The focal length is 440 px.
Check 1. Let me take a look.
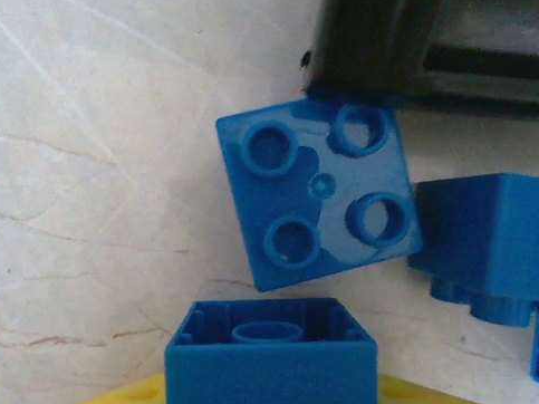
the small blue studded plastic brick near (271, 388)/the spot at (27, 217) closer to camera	The small blue studded plastic brick near (271, 388)
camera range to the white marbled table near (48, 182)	9.1cm
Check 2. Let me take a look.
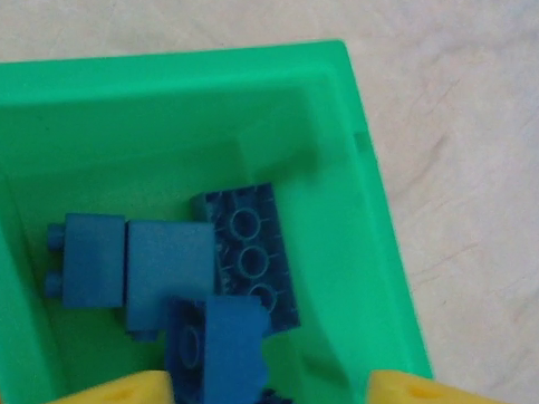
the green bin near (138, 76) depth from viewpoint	11.7cm
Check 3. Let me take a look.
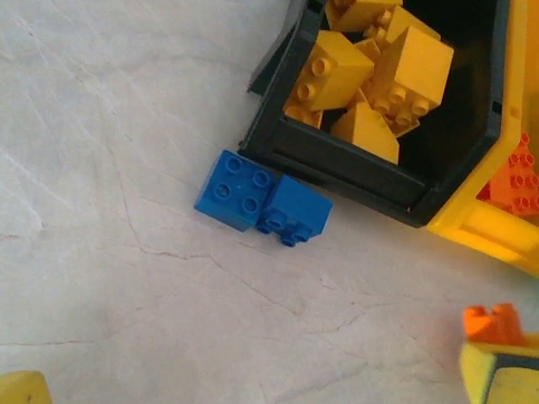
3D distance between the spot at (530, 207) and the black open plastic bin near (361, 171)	14.3cm
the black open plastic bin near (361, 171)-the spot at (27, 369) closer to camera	The spot at (27, 369)
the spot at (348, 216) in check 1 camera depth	7.6cm
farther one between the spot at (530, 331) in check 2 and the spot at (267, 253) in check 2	The spot at (530, 331) in check 2
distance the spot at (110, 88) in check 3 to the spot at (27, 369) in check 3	14.5cm
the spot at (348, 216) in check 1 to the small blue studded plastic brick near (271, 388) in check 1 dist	3.1cm
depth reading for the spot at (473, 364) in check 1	9.9cm
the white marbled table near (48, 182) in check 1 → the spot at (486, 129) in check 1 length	9.6cm
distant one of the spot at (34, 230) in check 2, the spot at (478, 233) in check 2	The spot at (478, 233) in check 2
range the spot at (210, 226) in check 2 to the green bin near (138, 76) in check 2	6.5cm
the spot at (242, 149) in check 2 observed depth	20.7cm
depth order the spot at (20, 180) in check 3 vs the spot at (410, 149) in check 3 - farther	The spot at (410, 149) in check 3
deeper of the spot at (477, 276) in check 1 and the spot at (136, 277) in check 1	The spot at (136, 277) in check 1
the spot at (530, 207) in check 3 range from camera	29.9cm
